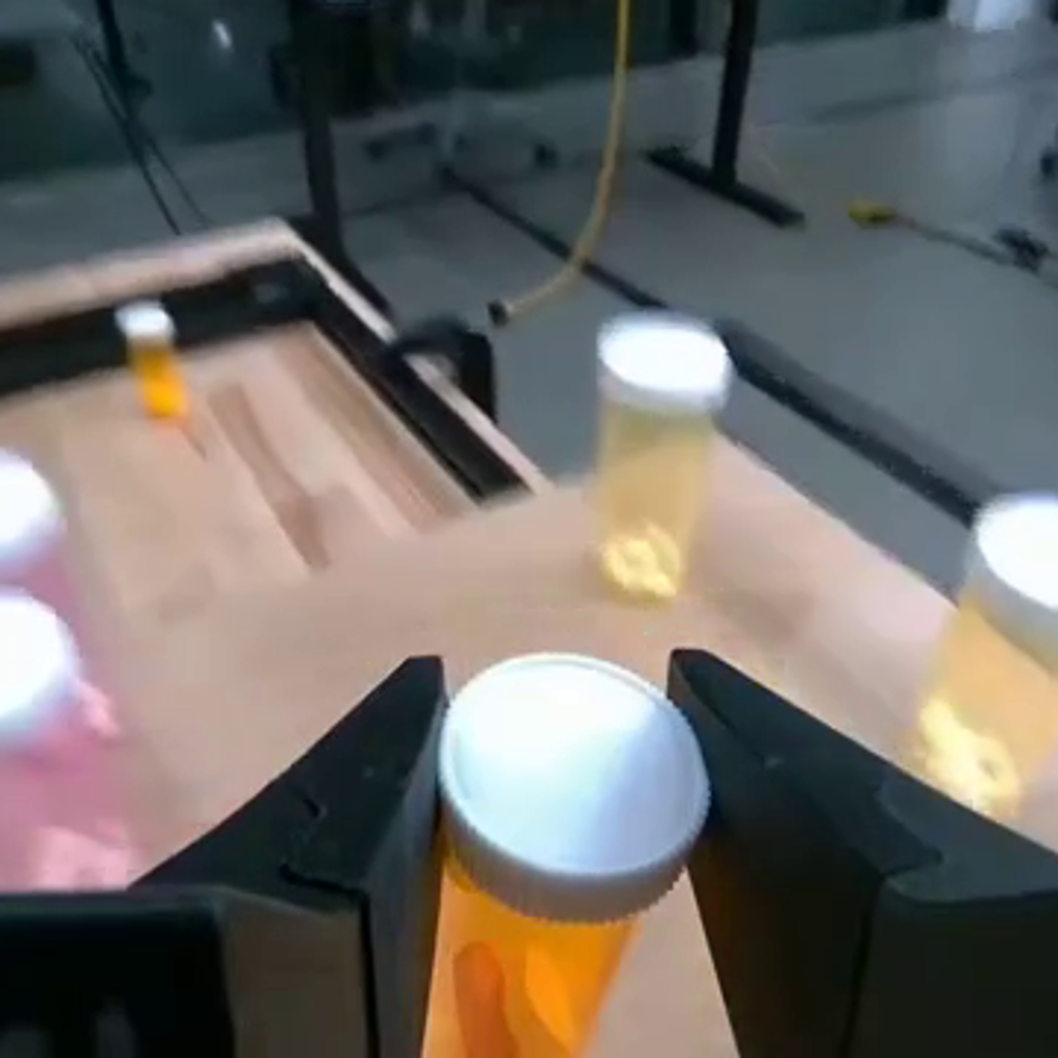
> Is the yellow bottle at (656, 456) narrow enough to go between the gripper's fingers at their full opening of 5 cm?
Yep.
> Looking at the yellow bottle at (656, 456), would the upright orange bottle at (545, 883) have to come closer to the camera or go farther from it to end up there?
Farther.
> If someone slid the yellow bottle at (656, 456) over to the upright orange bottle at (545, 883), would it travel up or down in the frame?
Down.
